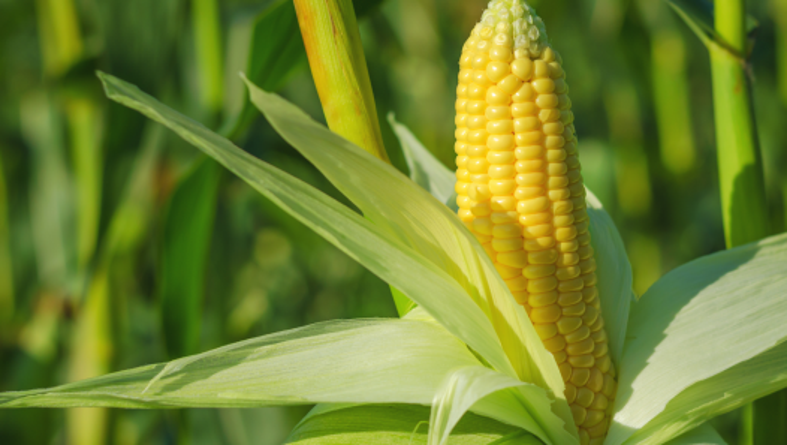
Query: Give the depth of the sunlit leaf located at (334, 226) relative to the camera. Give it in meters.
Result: roughly 0.340 m
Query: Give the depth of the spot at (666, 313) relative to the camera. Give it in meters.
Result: roughly 0.399 m
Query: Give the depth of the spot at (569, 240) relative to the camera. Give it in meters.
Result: roughly 0.378 m
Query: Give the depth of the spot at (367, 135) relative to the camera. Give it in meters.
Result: roughly 0.351 m
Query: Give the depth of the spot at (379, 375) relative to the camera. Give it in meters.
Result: roughly 0.345 m
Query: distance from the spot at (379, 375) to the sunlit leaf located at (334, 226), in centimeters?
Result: roughly 5.9 cm
